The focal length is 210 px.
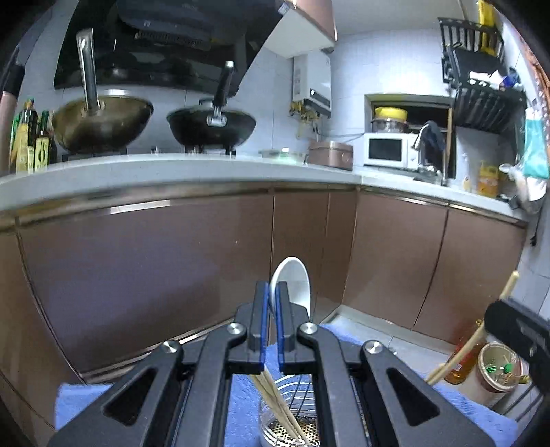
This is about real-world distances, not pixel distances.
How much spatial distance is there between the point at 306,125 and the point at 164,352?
1623 millimetres

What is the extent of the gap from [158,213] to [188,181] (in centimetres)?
7.7

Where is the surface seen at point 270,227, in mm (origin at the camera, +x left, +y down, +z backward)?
(4, -10, -542)

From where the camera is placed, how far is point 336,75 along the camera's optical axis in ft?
4.420

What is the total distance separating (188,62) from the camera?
0.620 m

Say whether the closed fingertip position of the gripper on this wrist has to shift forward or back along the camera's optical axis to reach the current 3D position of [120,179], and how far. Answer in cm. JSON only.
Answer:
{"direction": "forward", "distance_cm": 12.3}

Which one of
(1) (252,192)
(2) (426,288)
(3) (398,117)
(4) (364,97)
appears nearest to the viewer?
(1) (252,192)

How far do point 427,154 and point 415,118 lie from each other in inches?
16.80

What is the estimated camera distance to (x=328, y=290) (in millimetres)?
931

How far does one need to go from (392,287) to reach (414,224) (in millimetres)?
333

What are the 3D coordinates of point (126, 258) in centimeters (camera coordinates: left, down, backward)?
(24.5, 4.5, -29.1)

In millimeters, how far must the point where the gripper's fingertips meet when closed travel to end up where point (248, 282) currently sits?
409

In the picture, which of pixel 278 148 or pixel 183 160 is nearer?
pixel 183 160

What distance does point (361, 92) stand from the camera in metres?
1.259

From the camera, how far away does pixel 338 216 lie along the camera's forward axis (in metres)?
0.826

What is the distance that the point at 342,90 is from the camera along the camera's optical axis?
1.352 metres

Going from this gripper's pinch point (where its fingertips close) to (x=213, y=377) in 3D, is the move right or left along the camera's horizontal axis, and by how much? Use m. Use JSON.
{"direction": "left", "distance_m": 0.018}

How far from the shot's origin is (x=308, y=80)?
1.126 metres

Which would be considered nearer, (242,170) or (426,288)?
(242,170)

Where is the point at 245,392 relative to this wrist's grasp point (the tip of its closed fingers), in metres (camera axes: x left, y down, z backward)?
(0.041, 0.214, -0.122)

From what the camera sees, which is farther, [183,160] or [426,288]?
[426,288]

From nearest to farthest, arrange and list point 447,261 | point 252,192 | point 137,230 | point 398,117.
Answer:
point 137,230
point 252,192
point 447,261
point 398,117

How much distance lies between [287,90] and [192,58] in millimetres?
778

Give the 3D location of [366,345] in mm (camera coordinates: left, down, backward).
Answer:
(-35, 42, -64)

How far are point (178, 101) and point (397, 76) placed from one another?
4.903ft

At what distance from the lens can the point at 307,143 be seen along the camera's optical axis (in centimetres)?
147.0

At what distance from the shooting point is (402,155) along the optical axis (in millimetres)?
1148
